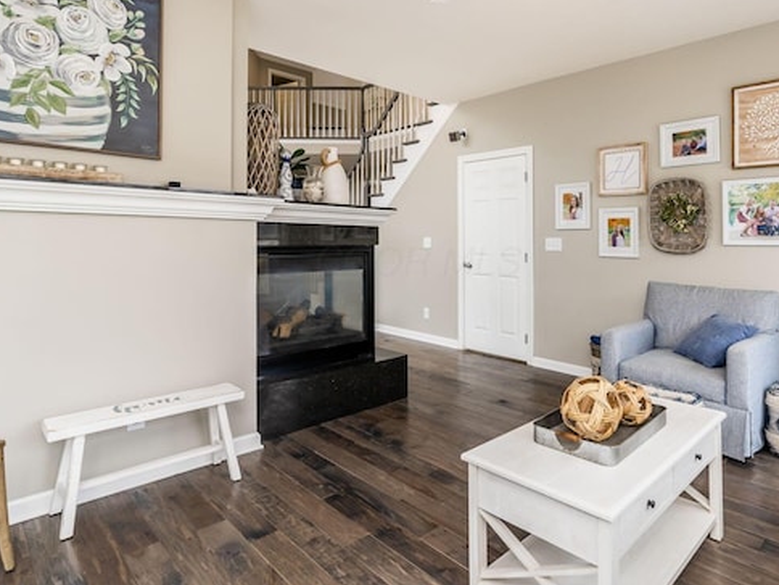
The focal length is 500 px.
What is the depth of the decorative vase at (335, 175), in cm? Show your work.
Endpoints: (333, 147), (337, 204)
Actual size ≈ 39.3 cm
Size in pixels = √((337 - 333)² + (204 - 147)²) = 57 px
Depth = focal length · actual size / size in pixels = 500 · 39.3 / 57 = 344.7 cm
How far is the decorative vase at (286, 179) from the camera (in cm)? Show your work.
Endpoints: (284, 153), (286, 200)
Actual size ≈ 29.2 cm
Size in pixels = √((286 - 284)² + (200 - 153)²) = 47 px
Depth = focal length · actual size / size in pixels = 500 · 29.2 / 47 = 310.6 cm
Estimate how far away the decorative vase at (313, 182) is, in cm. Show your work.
Endpoints: (313, 166), (313, 203)
Actual size ≈ 24.5 cm
Size in pixels = 203 - 166 = 37 px
Depth = focal length · actual size / size in pixels = 500 · 24.5 / 37 = 331.1 cm
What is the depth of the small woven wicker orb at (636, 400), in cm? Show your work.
Endpoints: (633, 382), (633, 426)
Actual size ≈ 14.7 cm
Size in pixels = 426 - 382 = 44 px
Depth = focal length · actual size / size in pixels = 500 · 14.7 / 44 = 167.0 cm
